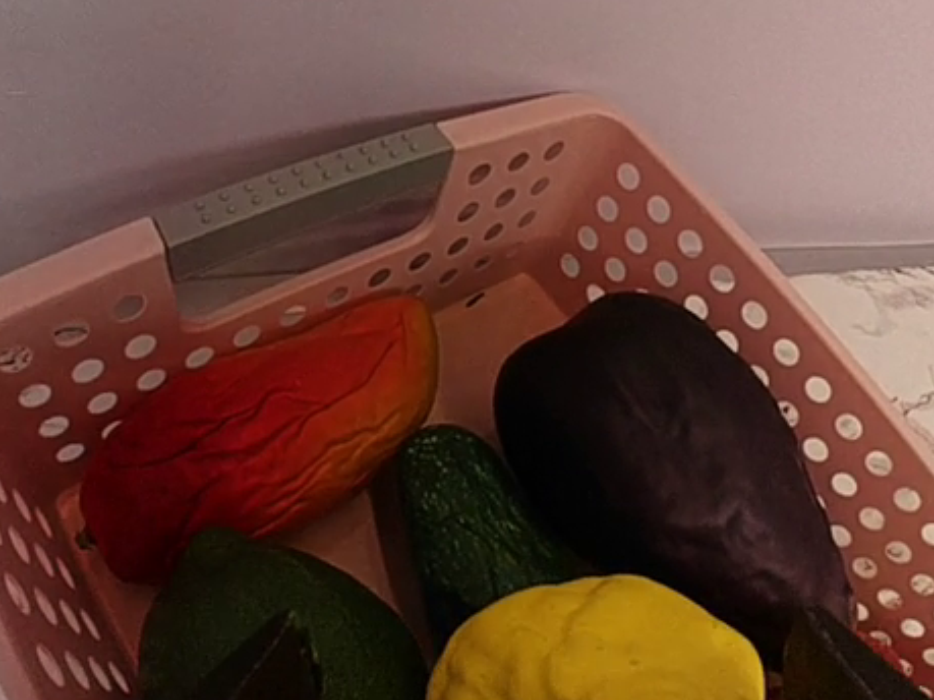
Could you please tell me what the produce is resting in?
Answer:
A pink plastic basket with holes
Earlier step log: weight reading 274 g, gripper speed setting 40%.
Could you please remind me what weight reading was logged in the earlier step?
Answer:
The logged weight reading was 274 g.
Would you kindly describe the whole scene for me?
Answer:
A pink plastic basket with round holes and a grey handle stands against a pale wall. Inside it are a wrinkled red-orange item that looks like a mango, a large dark purple item like an eggplant, two dark green items and a lumpy yellow one. The dark tips of a gripper can be seen at the bottom edge.
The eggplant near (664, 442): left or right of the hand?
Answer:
right
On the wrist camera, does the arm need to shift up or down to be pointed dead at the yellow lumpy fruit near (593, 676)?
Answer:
down
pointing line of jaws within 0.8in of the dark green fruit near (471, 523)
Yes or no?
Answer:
No
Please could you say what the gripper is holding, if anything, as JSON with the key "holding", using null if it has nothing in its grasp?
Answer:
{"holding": null}
